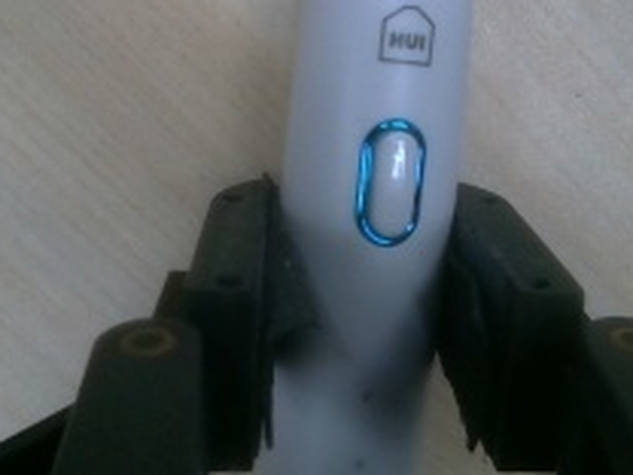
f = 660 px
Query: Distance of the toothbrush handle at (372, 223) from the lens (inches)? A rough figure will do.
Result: 3in
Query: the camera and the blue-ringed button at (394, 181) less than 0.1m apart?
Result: yep
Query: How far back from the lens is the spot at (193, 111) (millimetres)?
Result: 110mm
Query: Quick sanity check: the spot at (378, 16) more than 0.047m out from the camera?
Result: yep
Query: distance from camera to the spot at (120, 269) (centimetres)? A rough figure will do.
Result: 12cm
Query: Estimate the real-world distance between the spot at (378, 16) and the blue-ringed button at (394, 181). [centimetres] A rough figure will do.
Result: 2cm
